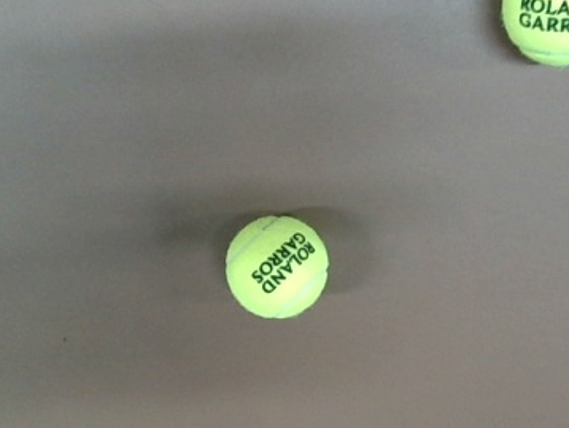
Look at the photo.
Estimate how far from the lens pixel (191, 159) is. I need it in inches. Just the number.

16.9

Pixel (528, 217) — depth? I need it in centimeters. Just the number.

41.7

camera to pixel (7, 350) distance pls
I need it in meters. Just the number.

0.502

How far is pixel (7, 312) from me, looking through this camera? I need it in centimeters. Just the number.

48.9

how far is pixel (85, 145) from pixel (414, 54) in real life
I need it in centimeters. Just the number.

22.9

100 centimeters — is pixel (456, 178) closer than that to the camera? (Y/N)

Y

